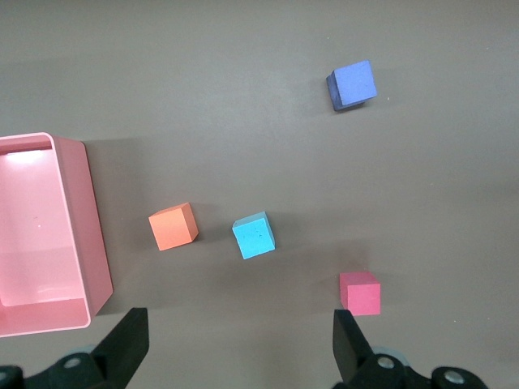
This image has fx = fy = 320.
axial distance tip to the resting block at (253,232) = 14.2 inches
